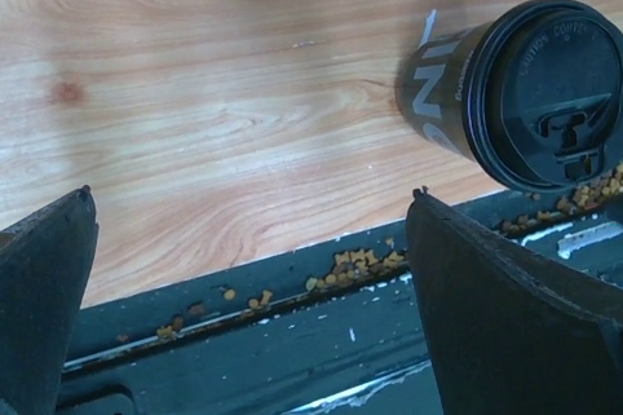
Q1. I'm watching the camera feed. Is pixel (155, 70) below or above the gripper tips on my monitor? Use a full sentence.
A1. In the picture, pixel (155, 70) is above the gripper tips.

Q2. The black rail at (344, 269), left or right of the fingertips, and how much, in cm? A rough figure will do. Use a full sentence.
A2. Measured sideways from the fingers, the position of the black rail at (344, 269) is 6 cm to the right.

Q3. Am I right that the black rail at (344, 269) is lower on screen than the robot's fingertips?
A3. Yes.

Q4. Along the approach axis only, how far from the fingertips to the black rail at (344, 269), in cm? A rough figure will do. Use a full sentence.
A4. Measured along the approach axis, the fingertips are short of the black rail at (344, 269) by 8 cm.

